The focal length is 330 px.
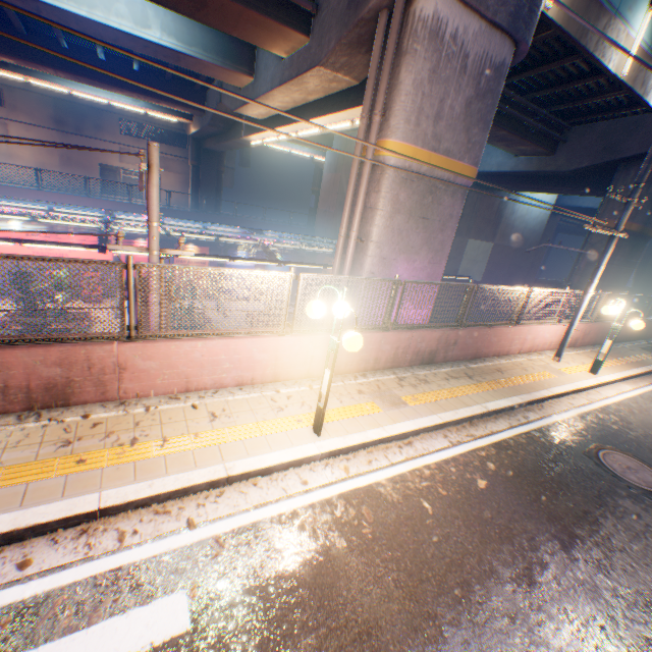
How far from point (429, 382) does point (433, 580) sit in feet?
14.8

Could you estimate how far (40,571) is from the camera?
3078 mm

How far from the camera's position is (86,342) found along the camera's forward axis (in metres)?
4.71

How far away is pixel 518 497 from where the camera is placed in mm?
5059

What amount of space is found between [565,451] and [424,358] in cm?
340

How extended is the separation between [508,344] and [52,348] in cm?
1110

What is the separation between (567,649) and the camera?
3.25m

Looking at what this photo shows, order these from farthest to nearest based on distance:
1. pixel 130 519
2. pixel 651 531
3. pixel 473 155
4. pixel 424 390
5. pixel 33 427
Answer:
pixel 473 155
pixel 424 390
pixel 651 531
pixel 33 427
pixel 130 519

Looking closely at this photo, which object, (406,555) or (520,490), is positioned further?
(520,490)

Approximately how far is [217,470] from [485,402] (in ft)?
19.1

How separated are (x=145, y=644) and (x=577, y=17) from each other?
7.40m

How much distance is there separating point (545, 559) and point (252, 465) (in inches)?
156

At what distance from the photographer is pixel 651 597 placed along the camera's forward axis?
3920 mm

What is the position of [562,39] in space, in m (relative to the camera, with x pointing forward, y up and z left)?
(9.83, 8.65, -7.14)

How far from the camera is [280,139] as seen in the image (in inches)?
675

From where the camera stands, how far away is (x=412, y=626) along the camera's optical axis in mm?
3205

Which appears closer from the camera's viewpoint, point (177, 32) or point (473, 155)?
point (473, 155)

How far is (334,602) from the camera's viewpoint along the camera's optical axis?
10.7 feet

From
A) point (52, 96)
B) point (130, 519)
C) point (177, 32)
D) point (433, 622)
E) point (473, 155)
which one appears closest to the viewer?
point (433, 622)

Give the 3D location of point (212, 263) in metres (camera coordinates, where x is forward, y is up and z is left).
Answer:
(27.44, 5.27, 9.56)

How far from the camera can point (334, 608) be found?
3.22 meters

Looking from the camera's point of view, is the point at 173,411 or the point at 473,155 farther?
the point at 473,155

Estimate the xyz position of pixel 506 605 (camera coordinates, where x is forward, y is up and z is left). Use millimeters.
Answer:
(3539, -3036, -1963)
